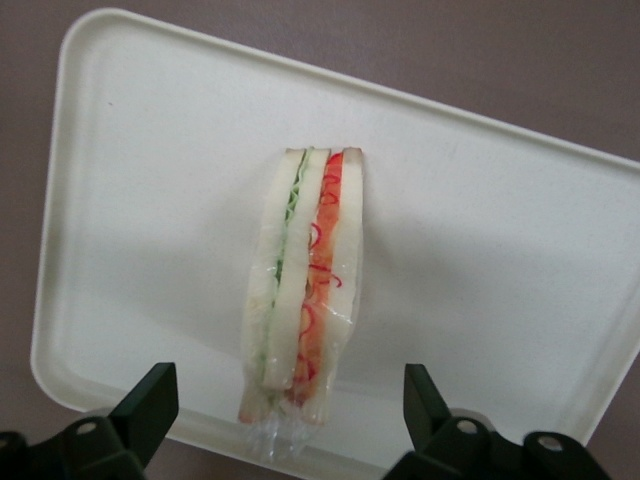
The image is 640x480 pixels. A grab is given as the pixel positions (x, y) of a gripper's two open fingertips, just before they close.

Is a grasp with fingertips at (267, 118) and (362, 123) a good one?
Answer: No

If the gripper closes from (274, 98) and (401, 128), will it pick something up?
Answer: No

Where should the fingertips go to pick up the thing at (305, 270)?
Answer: [[220, 305], [384, 312]]

